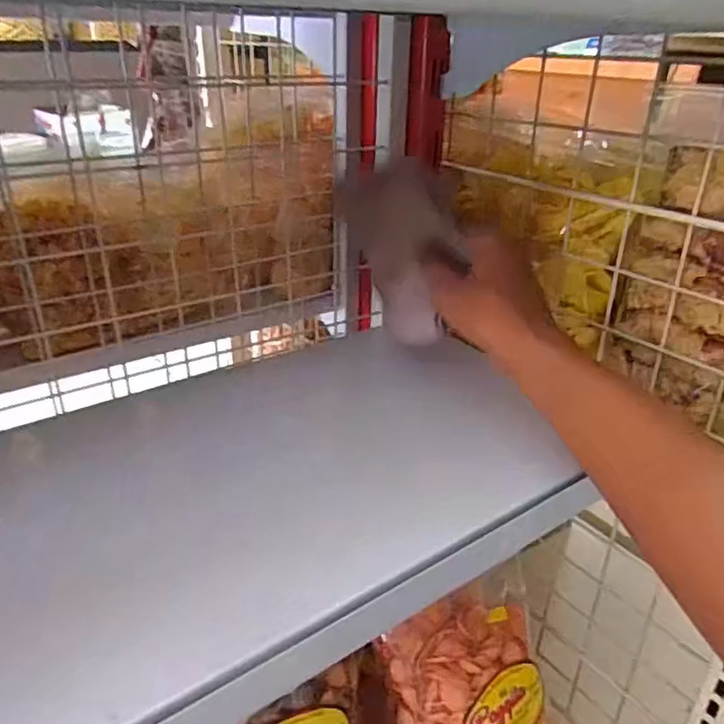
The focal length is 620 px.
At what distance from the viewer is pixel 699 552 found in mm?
322

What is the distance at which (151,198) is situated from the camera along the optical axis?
0.54 metres

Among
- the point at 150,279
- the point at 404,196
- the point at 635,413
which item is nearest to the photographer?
the point at 635,413

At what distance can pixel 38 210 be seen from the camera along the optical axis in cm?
49.5

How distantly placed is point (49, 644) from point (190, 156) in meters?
0.51

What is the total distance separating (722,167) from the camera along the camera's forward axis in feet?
1.39

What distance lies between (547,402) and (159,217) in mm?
366

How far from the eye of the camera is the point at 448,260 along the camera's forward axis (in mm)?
481

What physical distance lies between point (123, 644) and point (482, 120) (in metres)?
0.64

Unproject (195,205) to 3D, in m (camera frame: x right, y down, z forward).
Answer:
(-0.151, -0.141, 0.559)

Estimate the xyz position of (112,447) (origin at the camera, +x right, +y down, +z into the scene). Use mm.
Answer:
(-258, 89, 640)

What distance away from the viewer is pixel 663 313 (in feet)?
1.57

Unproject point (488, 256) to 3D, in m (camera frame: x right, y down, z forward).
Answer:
(0.093, -0.078, 0.454)

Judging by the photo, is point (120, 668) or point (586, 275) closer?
point (586, 275)

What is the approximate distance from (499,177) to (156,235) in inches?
12.49

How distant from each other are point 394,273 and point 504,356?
0.17 meters

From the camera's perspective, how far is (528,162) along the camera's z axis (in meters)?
0.56

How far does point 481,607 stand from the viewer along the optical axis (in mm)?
607

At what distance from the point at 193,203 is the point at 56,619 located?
44.9 centimetres

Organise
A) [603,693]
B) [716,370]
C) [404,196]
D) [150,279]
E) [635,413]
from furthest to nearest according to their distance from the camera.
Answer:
[603,693] → [150,279] → [404,196] → [716,370] → [635,413]

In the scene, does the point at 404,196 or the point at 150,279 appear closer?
the point at 404,196

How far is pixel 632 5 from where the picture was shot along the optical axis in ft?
1.29

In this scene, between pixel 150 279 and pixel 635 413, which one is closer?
pixel 635 413
